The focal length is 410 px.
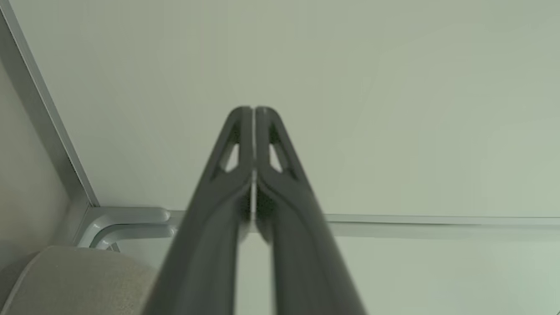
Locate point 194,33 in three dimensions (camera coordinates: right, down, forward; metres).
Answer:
(-0.129, -0.189, 0.595)

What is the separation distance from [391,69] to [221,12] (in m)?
0.277

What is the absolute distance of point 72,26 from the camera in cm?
58.5

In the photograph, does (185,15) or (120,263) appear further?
(120,263)

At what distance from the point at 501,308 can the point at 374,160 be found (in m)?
0.634

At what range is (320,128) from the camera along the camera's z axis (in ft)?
2.391

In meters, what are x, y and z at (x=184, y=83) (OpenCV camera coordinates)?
(-0.158, -0.124, 0.662)

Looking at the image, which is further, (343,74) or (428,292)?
(428,292)

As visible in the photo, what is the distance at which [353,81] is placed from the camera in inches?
25.83

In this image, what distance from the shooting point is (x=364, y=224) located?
36.09 inches

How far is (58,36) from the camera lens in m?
0.598

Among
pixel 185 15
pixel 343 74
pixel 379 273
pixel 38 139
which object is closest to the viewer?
pixel 185 15

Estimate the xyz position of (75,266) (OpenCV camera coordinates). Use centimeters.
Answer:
(-31.9, 17.1, 64.0)

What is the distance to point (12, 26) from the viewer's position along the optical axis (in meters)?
0.584

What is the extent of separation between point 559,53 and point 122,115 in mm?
703

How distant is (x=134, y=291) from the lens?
620 millimetres

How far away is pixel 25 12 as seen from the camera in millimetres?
568

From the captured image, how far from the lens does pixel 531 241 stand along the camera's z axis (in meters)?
0.927

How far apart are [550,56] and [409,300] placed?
71.3 cm

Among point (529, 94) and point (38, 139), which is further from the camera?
point (38, 139)

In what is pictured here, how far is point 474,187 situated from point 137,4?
69.1cm

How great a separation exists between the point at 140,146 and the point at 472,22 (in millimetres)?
595

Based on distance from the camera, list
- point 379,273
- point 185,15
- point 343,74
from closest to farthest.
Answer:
1. point 185,15
2. point 343,74
3. point 379,273
